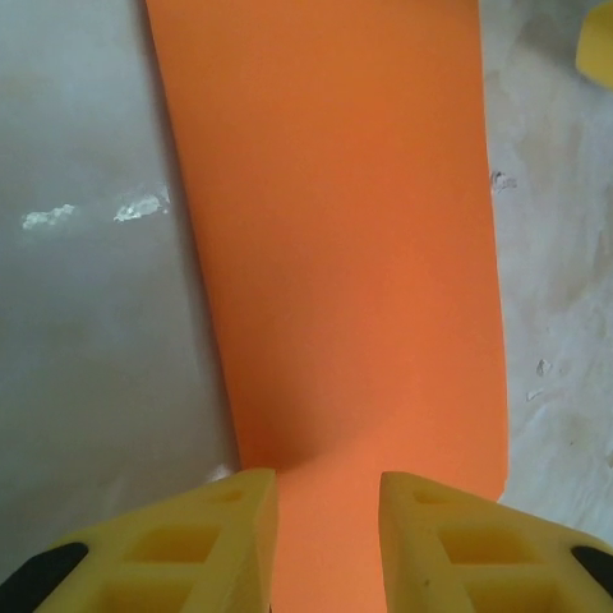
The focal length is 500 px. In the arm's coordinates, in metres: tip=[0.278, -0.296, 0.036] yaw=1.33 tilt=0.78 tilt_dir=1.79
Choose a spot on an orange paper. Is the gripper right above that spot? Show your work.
Orange paper: at (328, 118)
Going straight down, the gripper lands at: (282, 467)
Gap right in the picture ≈ 0.008 m
Gap up in the picture ≈ 0.071 m
Picture right, in the arm's axes = (cos(yaw), sin(yaw)) = (cos(1.33), sin(1.33)) = (0.238, 0.971)
Picture up, in the arm's axes = (-sin(yaw), cos(yaw)) = (-0.971, 0.238)
Move = gap right * picture right + gap up * picture up = 0.008 * (0.238, 0.971) + 0.071 * (-0.971, 0.238) = (-0.067, 0.025) m
Goal = tip + move = (0.278, -0.296) + (-0.067, 0.025) = (0.211, -0.271) m
Distance to move = sqrt((-0.067)^2 + 0.025^2) = 0.072 m
Lined up (within 0.02 m)? 0.072 >= 0.02, so no
